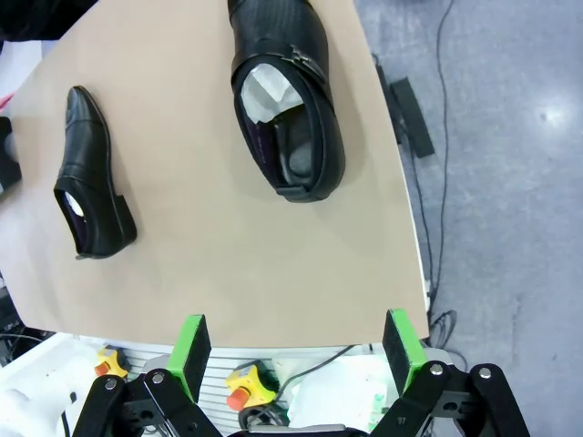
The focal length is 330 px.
Not the pixel distance, the real one: how far is the surface at (x=420, y=129) from the surface at (x=491, y=98) (mm)? The direct distance between the surface at (x=420, y=129) and the surface at (x=491, y=98) works out to 302 millimeters.
Not the pixel distance, the real one: how far is the surface at (x=387, y=282) from the surface at (x=94, y=232) (mm)? The direct distance between the surface at (x=387, y=282) and the surface at (x=94, y=232) works out to 381 millimeters.
Not the pixel distance, the real one: how far is the surface at (x=182, y=54) from the surface at (x=427, y=55) (mm)? The direct distance between the surface at (x=182, y=54) and the surface at (x=427, y=55) works out to 987 millimeters.
The surface at (x=427, y=55) — depth (mm)? The distance from the camera to the surface at (x=427, y=55) is 1015 millimeters.
How far away from the viewer does the surface at (x=491, y=98) sit (mm)? The distance between the lens and the surface at (x=491, y=98) is 976 millimeters.
